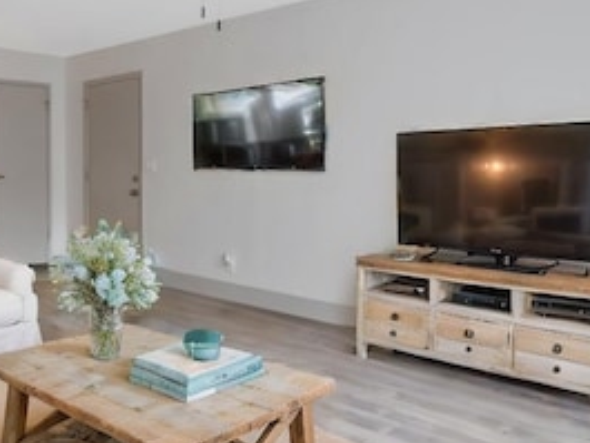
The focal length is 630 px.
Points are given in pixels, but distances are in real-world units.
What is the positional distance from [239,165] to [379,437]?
2.98 meters

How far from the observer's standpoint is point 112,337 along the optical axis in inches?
95.8

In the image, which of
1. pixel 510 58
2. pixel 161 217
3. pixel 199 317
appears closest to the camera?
pixel 510 58

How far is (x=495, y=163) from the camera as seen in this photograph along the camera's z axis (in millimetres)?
4076

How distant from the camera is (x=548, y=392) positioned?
3857 mm

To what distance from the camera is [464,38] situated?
4.36 meters

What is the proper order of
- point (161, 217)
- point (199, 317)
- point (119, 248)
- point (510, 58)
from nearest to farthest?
point (119, 248), point (510, 58), point (199, 317), point (161, 217)

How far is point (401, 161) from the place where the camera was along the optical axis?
445cm

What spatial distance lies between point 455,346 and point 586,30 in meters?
1.91

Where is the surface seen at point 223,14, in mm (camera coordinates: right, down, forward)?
(-640, -1786, 5409)

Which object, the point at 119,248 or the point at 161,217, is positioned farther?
the point at 161,217

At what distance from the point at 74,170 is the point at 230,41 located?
2.69 meters

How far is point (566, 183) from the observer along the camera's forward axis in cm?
387

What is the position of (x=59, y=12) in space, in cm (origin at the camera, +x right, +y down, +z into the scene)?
(-200, -178, 502)

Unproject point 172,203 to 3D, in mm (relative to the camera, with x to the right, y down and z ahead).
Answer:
(-1224, -177, 6100)

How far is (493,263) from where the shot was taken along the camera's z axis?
13.6 feet

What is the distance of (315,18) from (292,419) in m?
3.51

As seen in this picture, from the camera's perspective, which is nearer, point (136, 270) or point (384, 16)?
point (136, 270)

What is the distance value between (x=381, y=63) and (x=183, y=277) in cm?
269

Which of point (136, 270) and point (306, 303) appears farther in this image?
point (306, 303)

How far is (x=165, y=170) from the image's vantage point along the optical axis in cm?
613

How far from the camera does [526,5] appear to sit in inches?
163

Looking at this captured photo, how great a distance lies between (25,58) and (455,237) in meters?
4.99
